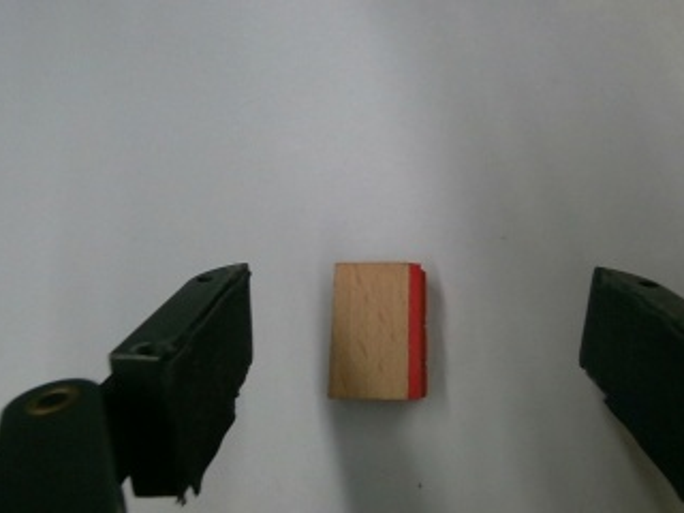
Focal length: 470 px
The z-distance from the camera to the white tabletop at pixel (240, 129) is sixteen centimetres.
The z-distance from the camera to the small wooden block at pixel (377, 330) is twelve centimetres.
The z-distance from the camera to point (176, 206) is fifteen centimetres.
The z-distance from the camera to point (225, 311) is eight centimetres.
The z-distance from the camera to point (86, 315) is fifteen centimetres.
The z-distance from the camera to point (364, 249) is fourteen centimetres.
